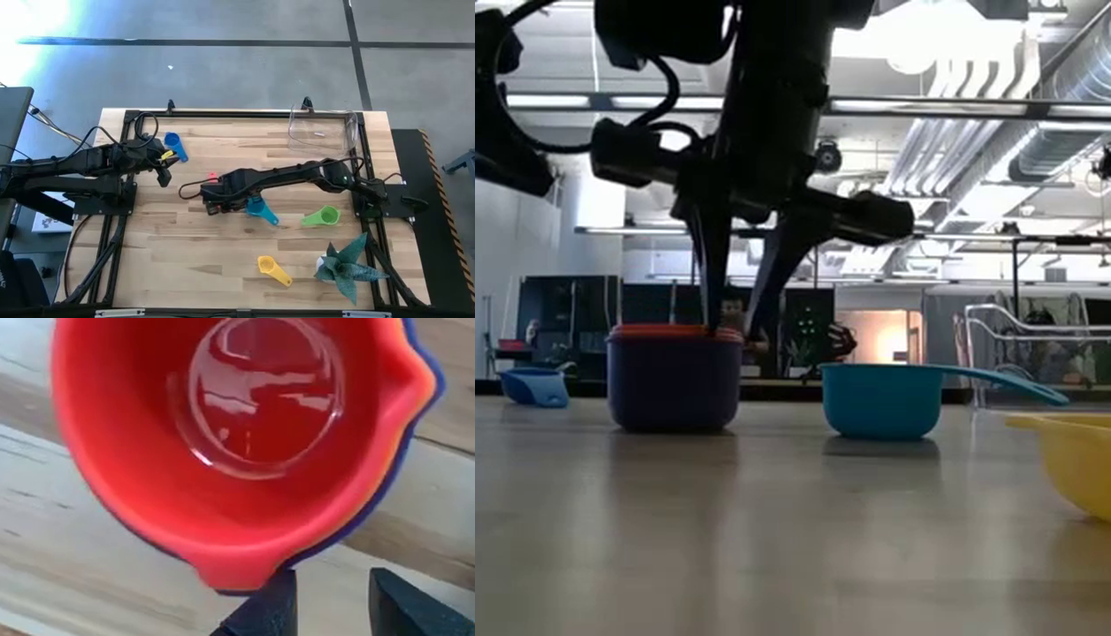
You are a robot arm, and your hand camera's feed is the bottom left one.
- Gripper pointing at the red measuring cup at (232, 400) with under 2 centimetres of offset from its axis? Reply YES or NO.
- NO
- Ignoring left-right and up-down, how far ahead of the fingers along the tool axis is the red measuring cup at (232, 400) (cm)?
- The red measuring cup at (232, 400) is 5 centimetres ahead.
